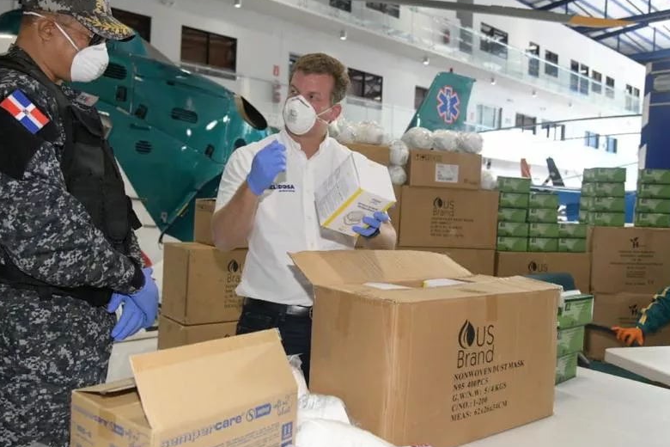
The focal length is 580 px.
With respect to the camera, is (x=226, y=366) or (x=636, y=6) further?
(x=636, y=6)

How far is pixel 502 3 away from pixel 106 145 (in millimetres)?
19519

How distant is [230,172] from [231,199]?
182 millimetres

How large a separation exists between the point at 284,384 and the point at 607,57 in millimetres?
25928

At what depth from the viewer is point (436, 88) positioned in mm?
7312

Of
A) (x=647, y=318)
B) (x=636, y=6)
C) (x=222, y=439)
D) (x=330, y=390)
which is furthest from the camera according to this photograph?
(x=636, y=6)

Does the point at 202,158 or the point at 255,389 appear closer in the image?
the point at 255,389

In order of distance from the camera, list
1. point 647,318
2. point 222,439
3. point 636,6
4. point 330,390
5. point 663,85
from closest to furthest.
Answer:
point 222,439
point 330,390
point 647,318
point 663,85
point 636,6

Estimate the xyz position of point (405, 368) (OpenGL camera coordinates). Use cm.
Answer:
(14, -29, -116)

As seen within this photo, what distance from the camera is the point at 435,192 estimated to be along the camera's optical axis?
437cm

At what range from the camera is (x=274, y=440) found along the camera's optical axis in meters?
1.02

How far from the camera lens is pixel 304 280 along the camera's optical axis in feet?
6.22

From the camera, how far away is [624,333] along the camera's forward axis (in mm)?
3099

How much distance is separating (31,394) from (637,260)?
453 centimetres

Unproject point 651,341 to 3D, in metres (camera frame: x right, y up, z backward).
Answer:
(2.30, -0.86, -4.32)

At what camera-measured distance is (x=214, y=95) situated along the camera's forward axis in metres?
5.02

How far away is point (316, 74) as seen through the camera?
6.38 feet

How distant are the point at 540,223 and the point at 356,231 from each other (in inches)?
139

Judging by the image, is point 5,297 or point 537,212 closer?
point 5,297

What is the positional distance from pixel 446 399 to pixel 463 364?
3.3 inches

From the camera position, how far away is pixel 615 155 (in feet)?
72.2

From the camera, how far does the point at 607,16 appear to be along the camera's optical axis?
66.3 feet

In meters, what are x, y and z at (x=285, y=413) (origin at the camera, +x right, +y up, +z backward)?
(-0.09, -0.33, -1.04)
